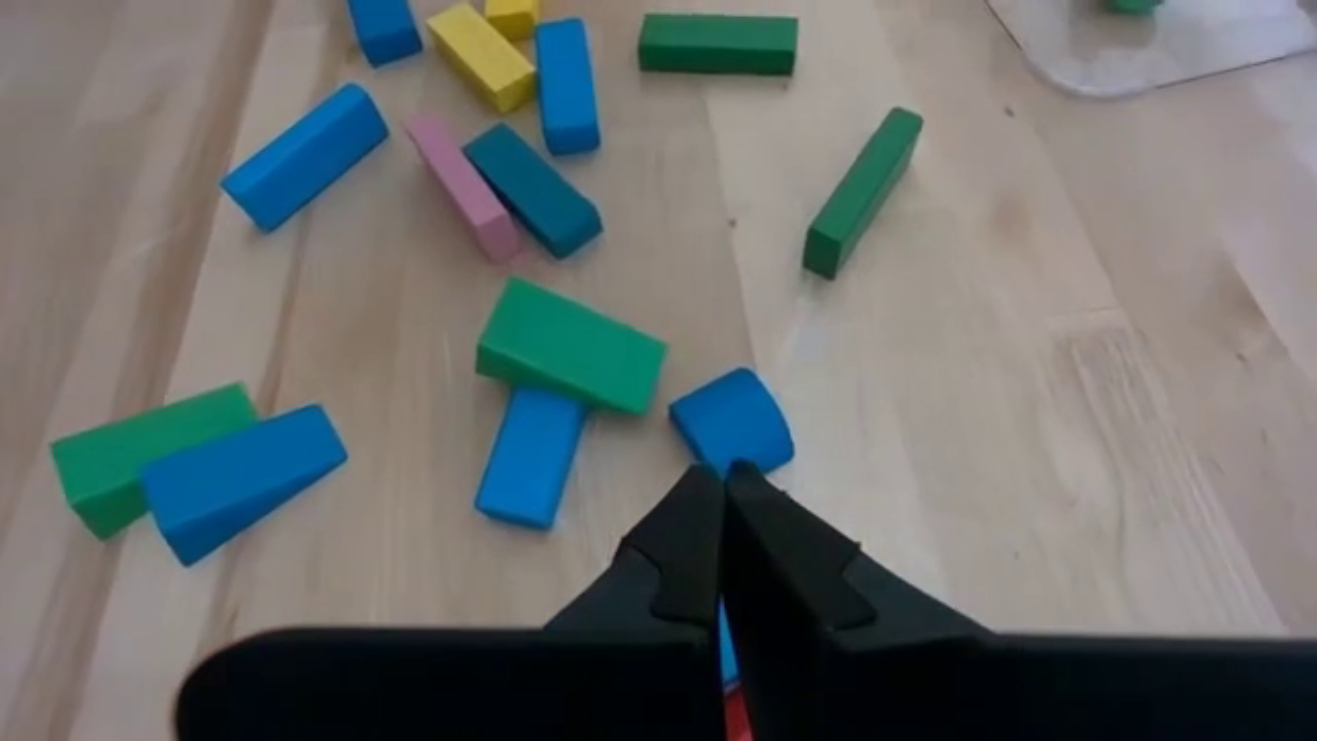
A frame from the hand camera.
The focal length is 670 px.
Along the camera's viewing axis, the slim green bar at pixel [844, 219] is 24.9 cm out.
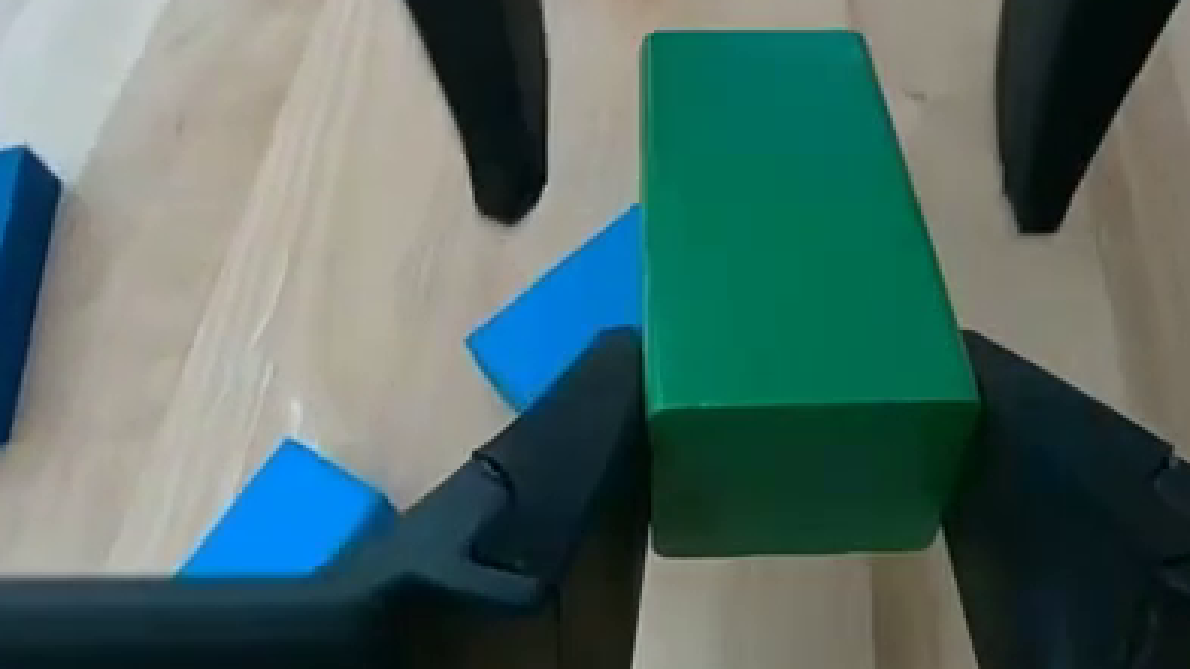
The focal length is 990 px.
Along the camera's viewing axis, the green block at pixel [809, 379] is 8.6 cm out.
